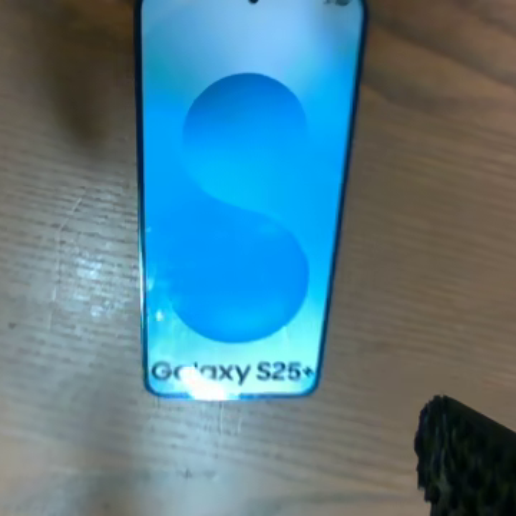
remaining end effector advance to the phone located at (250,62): 96 millimeters.
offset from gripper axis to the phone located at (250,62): 18 millimeters to the right, then 63 millimeters up.
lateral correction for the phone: 18 millimeters to the right.
